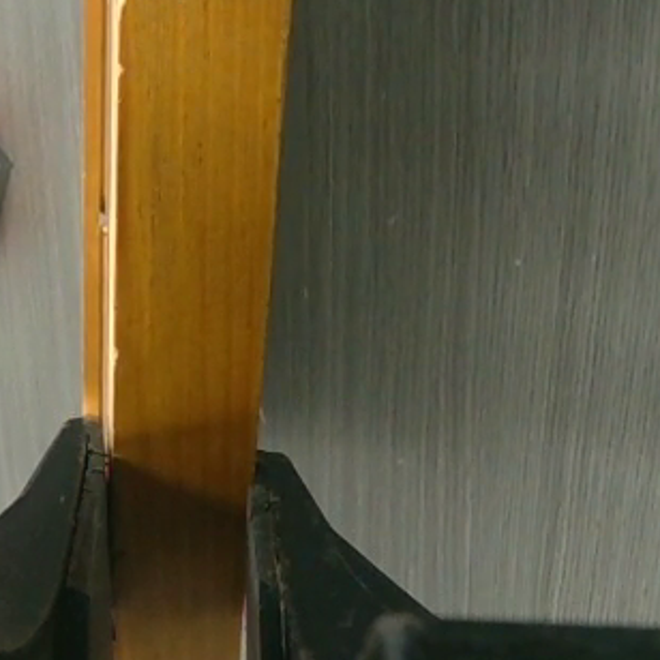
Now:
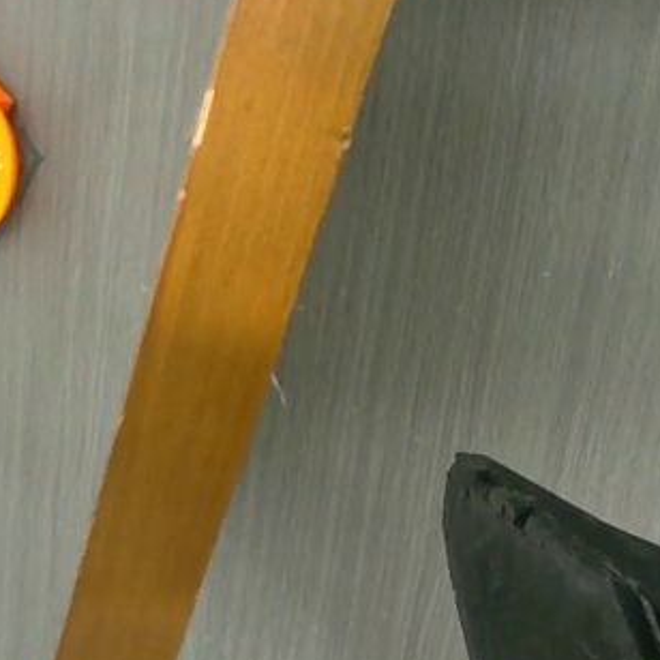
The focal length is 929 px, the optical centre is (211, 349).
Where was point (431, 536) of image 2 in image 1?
[428, 572]
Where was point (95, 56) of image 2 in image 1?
[40, 49]
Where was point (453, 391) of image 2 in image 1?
[431, 405]
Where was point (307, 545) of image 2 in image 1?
hidden
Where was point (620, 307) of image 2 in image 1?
[608, 300]
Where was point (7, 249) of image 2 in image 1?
out of view
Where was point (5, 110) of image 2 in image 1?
out of view
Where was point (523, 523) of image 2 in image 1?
on the gripper
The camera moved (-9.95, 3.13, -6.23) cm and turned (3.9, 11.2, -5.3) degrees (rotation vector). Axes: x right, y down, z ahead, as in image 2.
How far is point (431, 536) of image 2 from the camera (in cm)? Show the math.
Same point in image 1: (428, 572)
Lens distortion: small
Corrected for the turn = (428, 572) rotated by (-3.9, -11.2, 5.3) degrees = (221, 645)
Parallax in x = 221 - 431 = -210 px
Pixels from centre = 221 - 211 = 10 px
Depth = (focal length * move right - pixels from centre * move ahead) / parallax = (929 * (-9.95) - 10 * (-6.23)) / (-210) = (-9243.55 - (-62.3)) / (-210) = -9181.25 / (-210) = 43.7 cm
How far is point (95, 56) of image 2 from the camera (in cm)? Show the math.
Same point in image 1: (40, 49)
Lens distortion: small
Corrected for the turn = (40, 49) rotated by (-3.9, -11.2, 5.3) degrees = (-124, 80)
Parallax in x = -124 - 95 = -219 px
Pixels from centre = -124 - 211 = -335 px
Depth = (focal length * move right - pixels from centre * move ahead) / parallax = (929 * (-9.95) - (-335) * (-6.23)) / (-219) = (-9243.55 - 2087.05) / (-219) = -11330.6 / (-219) = 51.7 cm
